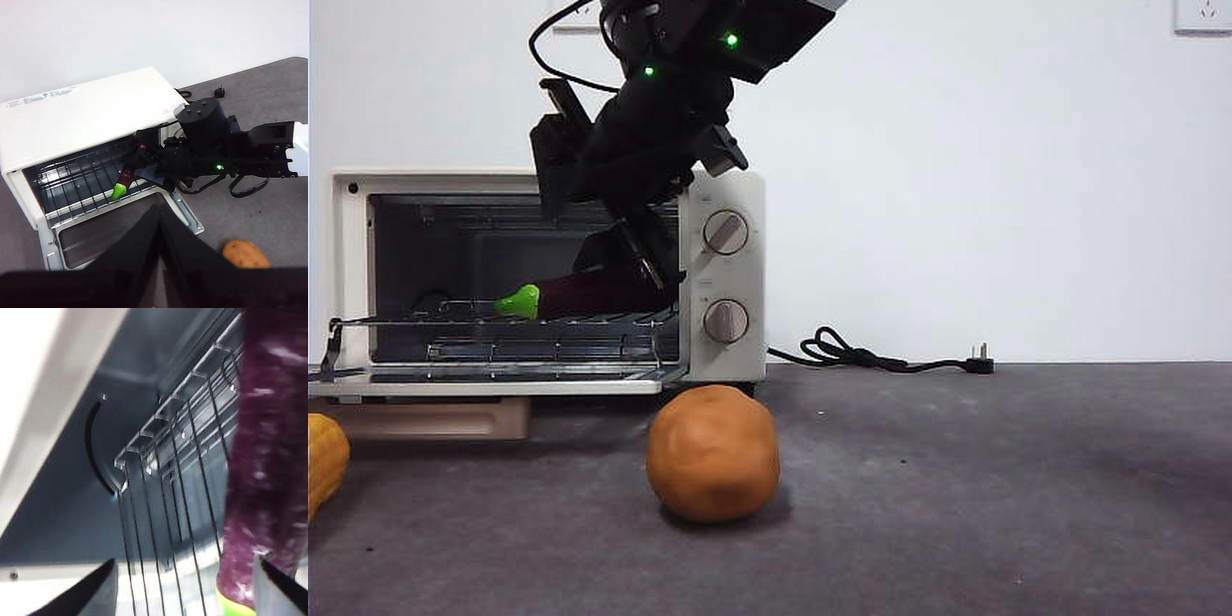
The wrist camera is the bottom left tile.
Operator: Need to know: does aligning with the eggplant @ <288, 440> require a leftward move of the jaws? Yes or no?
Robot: no
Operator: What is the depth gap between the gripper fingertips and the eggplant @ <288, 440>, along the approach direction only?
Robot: 0.8 in from the fingertips.
